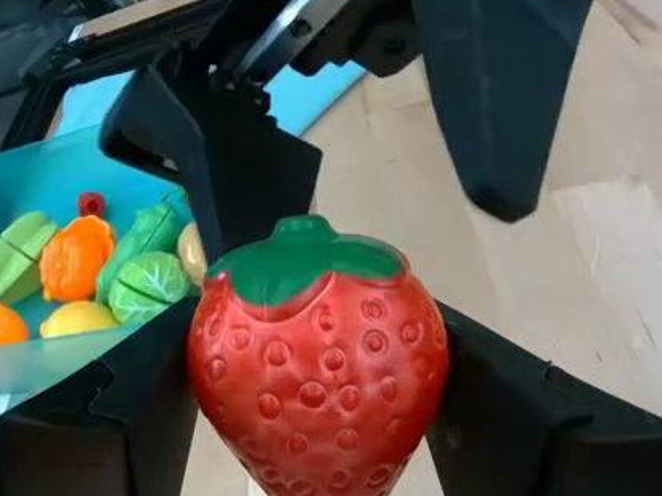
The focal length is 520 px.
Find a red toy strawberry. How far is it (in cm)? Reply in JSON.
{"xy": [317, 347], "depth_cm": 6.9}
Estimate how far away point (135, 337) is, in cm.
8.3
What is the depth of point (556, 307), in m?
0.260
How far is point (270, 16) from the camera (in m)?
0.142
